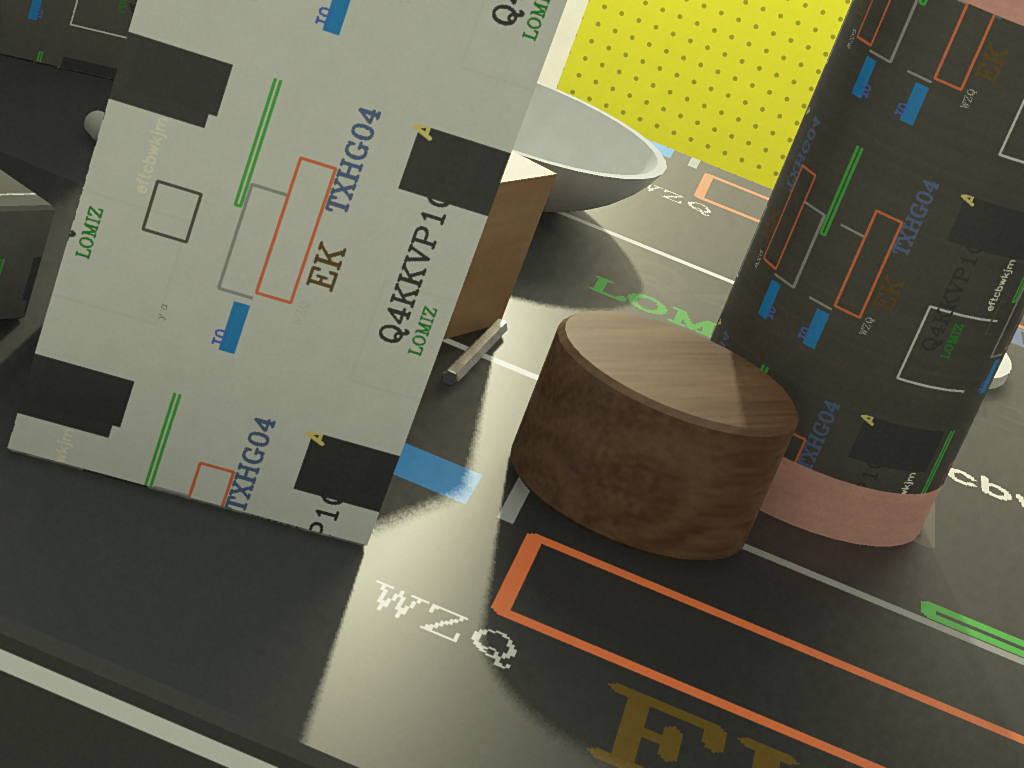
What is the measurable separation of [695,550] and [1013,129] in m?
0.12

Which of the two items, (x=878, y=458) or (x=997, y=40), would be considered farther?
(x=878, y=458)

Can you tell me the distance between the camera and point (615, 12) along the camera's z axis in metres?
2.69

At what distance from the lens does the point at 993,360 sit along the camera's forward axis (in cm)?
49.6

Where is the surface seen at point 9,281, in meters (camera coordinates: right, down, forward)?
(-0.107, -0.022, 0.441)

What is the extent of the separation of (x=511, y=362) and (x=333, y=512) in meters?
0.14

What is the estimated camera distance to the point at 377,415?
0.40 metres

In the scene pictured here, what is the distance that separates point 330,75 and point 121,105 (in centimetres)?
3.8

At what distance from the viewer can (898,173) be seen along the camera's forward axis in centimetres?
47.0

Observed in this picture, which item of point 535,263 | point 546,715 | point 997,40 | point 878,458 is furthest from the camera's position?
point 535,263

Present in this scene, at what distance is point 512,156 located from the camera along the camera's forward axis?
54.1 centimetres

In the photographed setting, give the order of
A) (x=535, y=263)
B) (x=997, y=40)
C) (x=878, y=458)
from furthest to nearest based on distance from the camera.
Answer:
(x=535, y=263)
(x=878, y=458)
(x=997, y=40)

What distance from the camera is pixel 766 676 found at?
0.42m

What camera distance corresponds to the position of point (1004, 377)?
26.34 inches

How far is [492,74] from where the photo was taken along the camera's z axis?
0.37 meters

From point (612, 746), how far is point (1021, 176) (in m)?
0.18

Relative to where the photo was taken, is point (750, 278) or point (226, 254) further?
point (750, 278)

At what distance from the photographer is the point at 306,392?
394 mm

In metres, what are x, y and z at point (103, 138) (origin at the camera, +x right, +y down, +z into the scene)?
(-0.073, -0.044, 0.371)

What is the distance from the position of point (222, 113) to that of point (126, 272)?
35mm

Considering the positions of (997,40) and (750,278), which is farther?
(750,278)

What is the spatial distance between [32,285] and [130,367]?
0.07m

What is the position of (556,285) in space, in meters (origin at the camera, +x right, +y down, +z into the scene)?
(0.013, -0.029, 0.604)
